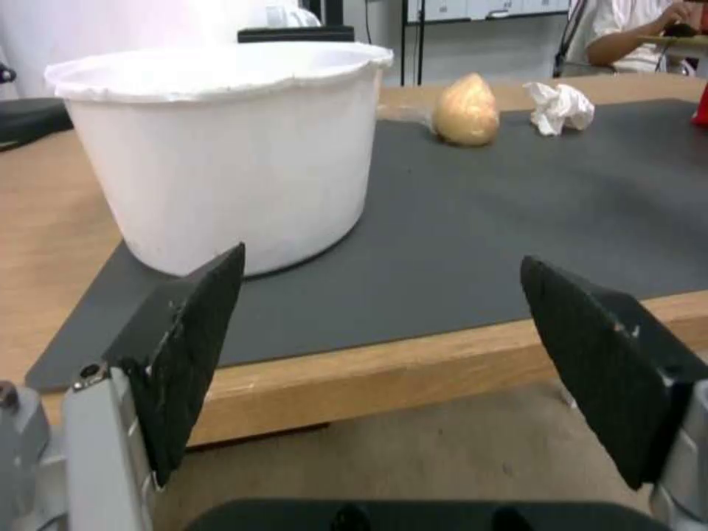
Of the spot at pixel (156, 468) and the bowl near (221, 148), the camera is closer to the spot at pixel (156, 468).
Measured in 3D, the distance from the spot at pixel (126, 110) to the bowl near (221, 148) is 45 millimetres.
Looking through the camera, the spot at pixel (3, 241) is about 281 millimetres away.
